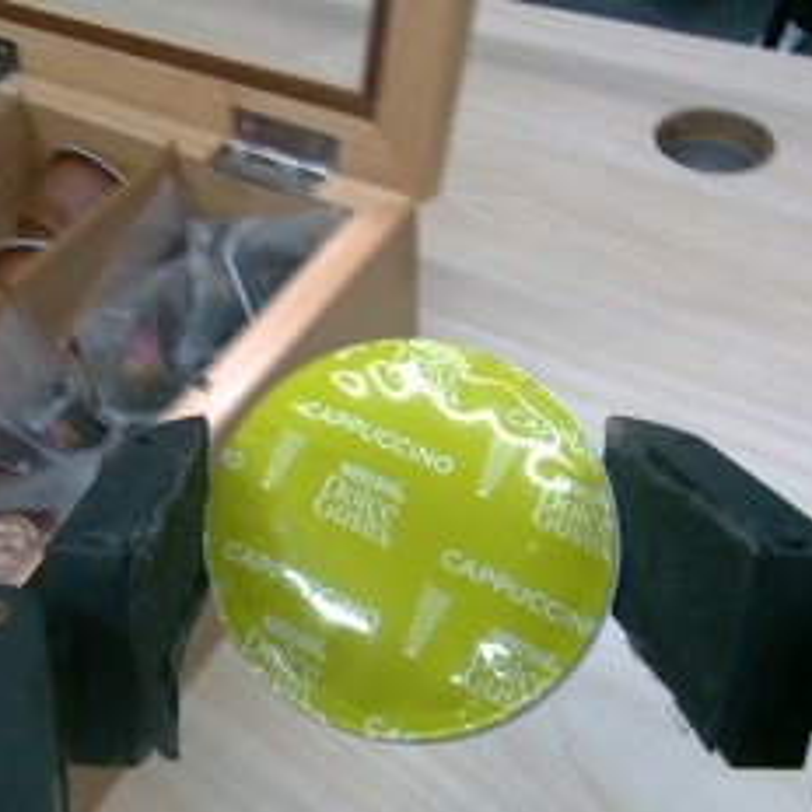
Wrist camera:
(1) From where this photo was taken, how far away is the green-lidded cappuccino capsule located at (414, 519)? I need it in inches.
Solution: About 3.3 inches
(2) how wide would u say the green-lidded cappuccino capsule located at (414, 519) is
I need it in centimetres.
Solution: About 4.5 centimetres
